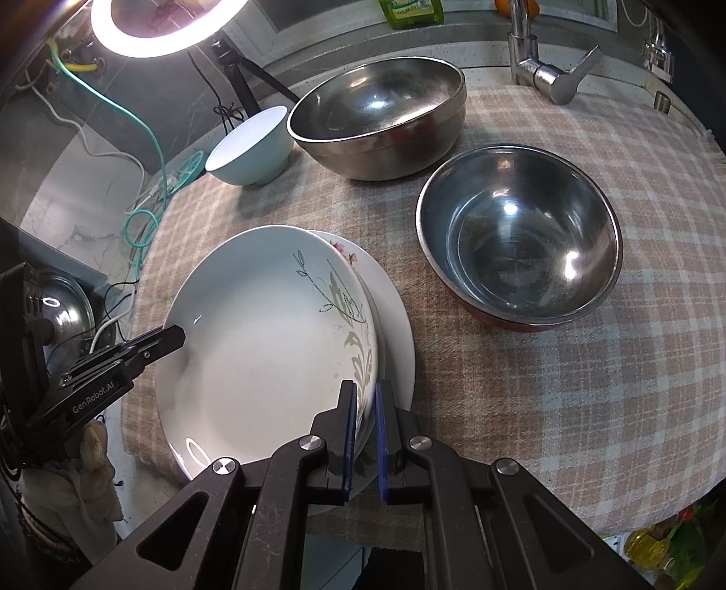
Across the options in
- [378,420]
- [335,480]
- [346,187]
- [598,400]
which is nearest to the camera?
[335,480]

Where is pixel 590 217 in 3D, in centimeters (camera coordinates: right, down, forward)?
(12.4, -5.3, 11.0)

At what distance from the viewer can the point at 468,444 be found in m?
0.141

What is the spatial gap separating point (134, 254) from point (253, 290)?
0.545 meters

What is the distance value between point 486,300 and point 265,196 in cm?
24.4

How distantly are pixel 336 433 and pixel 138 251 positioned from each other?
0.658 meters

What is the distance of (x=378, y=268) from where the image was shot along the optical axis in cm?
16.6

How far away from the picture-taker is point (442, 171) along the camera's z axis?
5.47 inches

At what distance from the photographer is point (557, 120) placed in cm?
17.7

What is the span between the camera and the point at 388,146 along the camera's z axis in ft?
0.495

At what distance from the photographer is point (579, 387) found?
4.96 inches

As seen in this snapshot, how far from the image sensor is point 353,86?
0.657 feet

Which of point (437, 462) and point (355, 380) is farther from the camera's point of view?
point (355, 380)

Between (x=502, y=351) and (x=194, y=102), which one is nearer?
(x=502, y=351)

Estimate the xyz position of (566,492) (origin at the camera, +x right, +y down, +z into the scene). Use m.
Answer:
(0.122, 0.107, 0.109)

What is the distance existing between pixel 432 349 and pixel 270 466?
0.120 metres

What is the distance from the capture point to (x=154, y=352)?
0.155m
